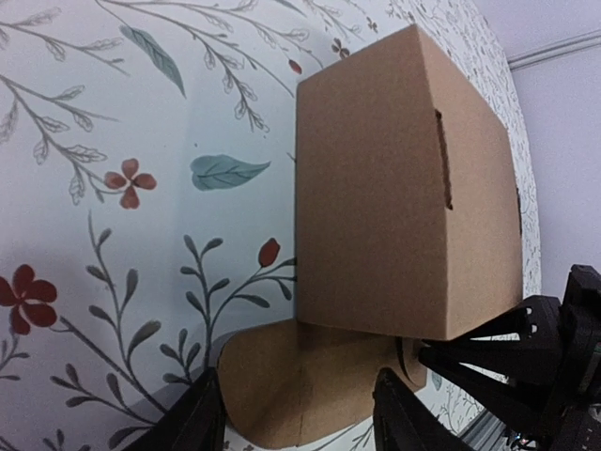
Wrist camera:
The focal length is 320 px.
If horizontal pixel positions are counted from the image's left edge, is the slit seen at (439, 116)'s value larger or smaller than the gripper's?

larger

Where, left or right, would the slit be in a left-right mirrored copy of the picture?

left

